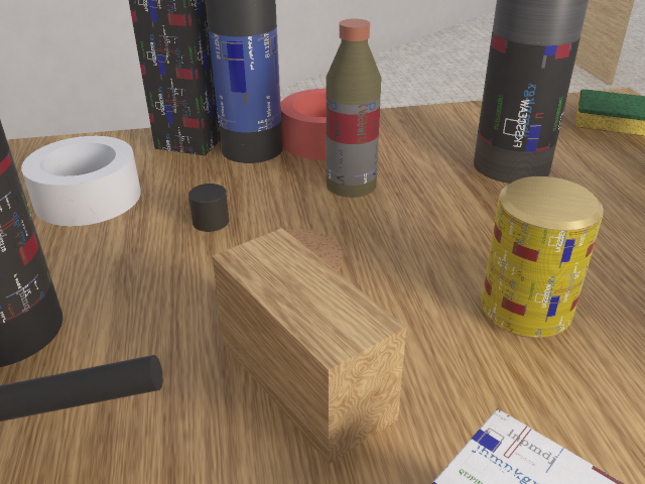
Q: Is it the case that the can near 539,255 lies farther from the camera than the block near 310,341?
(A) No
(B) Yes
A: (B)
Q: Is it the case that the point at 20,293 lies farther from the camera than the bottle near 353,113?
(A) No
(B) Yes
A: (A)
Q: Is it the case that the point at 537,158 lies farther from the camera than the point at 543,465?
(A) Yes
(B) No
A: (A)
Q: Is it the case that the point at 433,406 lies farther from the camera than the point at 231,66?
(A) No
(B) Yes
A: (A)
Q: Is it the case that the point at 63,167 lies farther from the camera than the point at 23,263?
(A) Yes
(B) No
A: (A)
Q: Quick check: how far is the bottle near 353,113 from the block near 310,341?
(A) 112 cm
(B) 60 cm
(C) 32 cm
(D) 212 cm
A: (C)
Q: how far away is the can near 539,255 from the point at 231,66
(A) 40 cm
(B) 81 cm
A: (A)
